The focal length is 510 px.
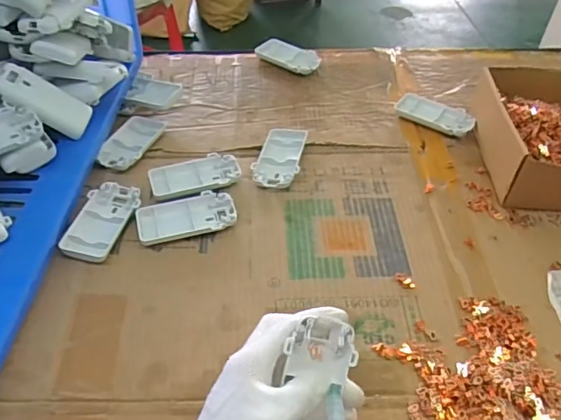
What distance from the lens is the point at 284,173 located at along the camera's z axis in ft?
1.806

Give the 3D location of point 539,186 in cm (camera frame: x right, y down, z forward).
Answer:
(25.9, -2.4, 50.8)

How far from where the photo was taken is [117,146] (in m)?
0.574

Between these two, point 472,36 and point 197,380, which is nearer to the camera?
point 197,380

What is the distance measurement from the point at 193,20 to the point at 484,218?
1.751 meters

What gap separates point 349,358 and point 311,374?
0.030 metres

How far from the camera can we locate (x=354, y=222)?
512 mm

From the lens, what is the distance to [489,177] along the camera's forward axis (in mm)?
561

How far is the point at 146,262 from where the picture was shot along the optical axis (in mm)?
474

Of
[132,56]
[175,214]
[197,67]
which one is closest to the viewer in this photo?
[175,214]

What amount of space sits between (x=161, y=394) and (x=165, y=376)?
1.5cm

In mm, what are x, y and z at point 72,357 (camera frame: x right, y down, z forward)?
(-167, 118, 406)

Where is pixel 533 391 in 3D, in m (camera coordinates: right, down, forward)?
(0.194, 0.140, 0.391)

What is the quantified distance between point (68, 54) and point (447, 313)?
1.481ft

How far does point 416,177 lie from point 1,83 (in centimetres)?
43.4

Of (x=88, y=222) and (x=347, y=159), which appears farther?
(x=347, y=159)

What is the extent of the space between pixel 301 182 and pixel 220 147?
0.369ft

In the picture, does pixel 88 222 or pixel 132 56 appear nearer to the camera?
pixel 88 222

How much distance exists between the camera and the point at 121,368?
1.324 ft

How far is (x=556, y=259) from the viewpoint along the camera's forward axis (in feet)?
1.598

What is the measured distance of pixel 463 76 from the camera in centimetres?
70.6

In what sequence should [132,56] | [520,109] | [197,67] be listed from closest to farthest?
[520,109], [132,56], [197,67]

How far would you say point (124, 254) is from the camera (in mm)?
478
